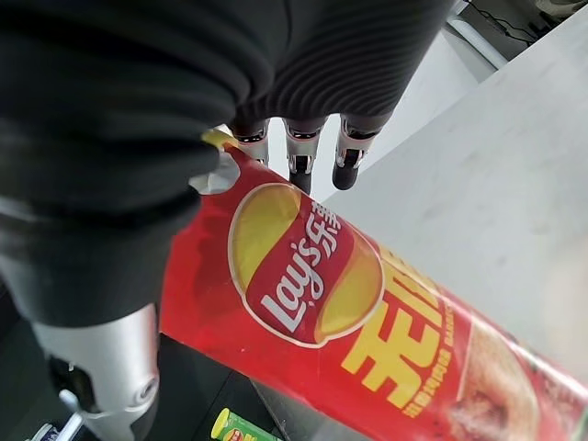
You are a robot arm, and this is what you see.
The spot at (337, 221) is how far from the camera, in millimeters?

It's 108 millimeters away.

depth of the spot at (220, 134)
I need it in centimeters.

The camera is 11.5 centimeters from the spot at (220, 134).

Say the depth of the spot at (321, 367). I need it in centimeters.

It's 9.1 centimeters away.

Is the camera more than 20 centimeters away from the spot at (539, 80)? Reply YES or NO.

YES.

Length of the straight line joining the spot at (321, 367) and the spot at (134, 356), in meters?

Approximately 0.054 meters.

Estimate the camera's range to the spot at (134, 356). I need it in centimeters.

The depth is 6.2 centimeters.

